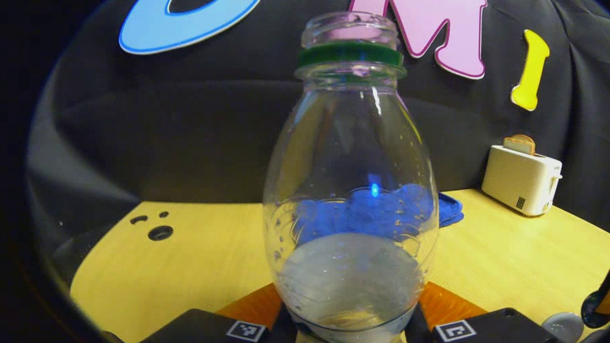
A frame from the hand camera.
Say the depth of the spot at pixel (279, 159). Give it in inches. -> ~3.1 inches.
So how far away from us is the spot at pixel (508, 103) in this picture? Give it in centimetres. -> ~39.5 centimetres.
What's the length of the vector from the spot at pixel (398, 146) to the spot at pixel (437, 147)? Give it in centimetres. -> ~50.5 centimetres.
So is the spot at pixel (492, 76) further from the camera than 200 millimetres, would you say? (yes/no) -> Yes.
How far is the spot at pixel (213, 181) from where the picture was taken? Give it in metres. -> ~0.459 metres.
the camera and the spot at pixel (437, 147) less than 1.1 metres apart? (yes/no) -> Yes.
